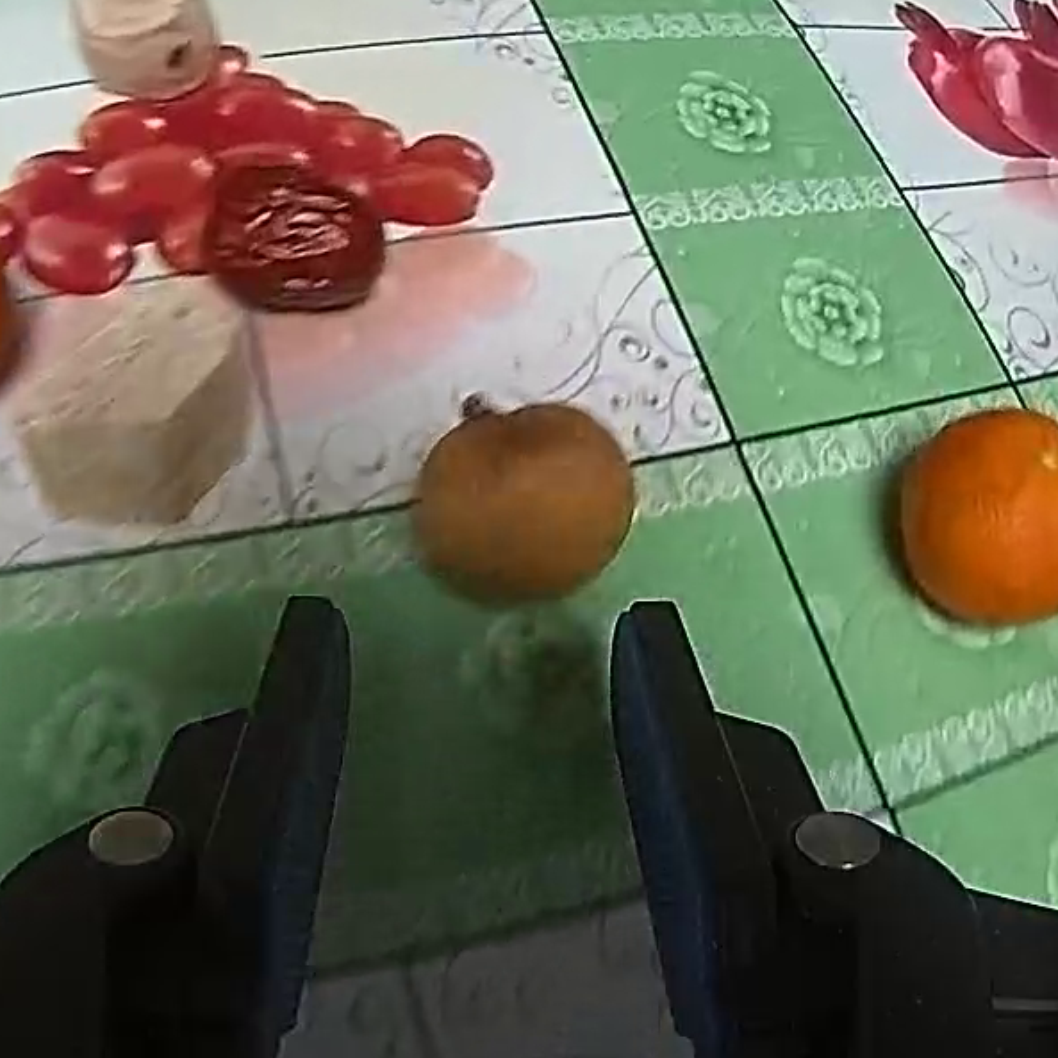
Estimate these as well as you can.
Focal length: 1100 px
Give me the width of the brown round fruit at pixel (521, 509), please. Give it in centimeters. 2.8 cm.
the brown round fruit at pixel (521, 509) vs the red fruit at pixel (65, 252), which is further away The red fruit.
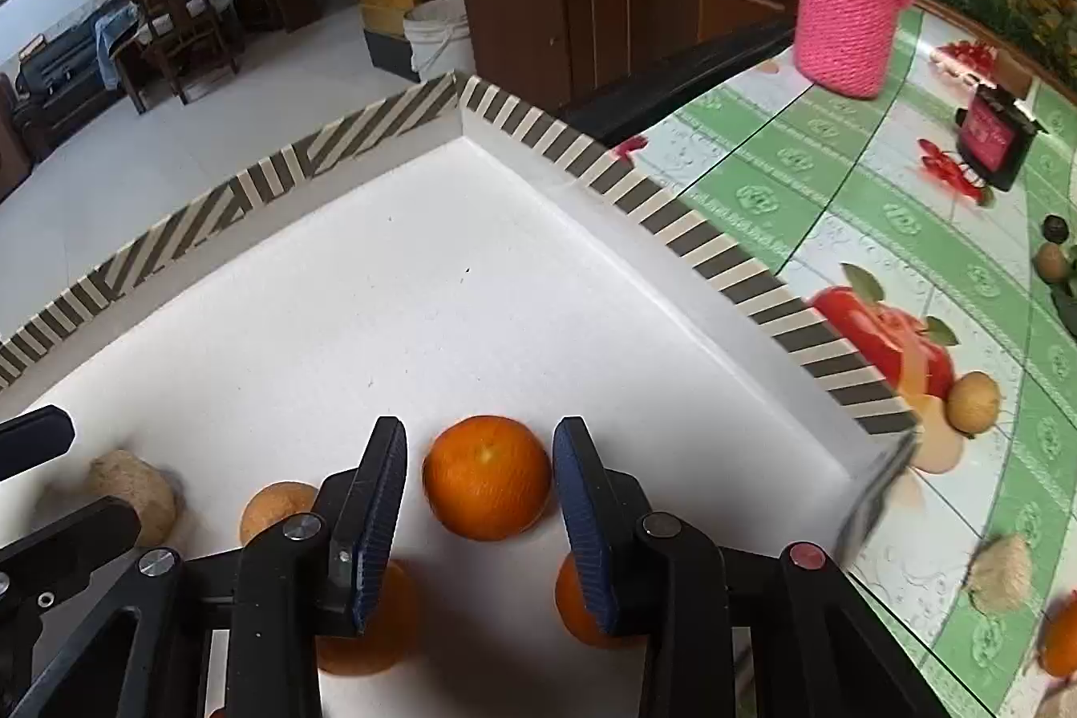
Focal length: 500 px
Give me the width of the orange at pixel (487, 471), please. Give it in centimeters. 3.1 cm.
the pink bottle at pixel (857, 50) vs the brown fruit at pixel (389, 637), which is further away The pink bottle.
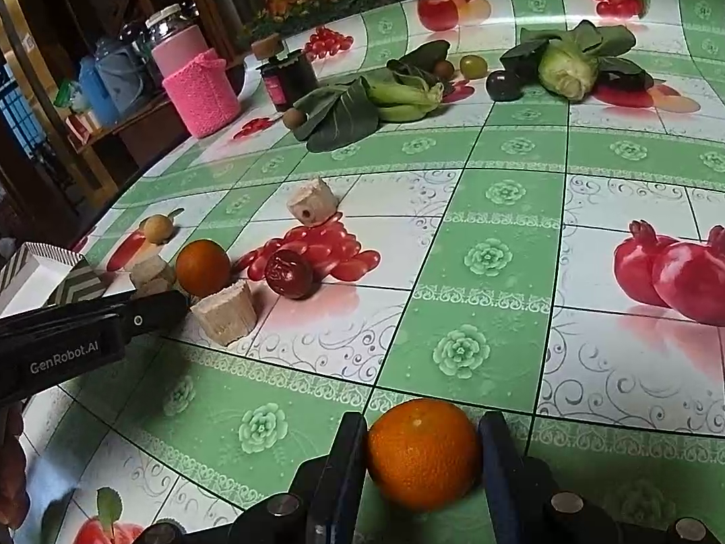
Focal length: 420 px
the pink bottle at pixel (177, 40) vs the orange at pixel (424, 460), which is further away The pink bottle.
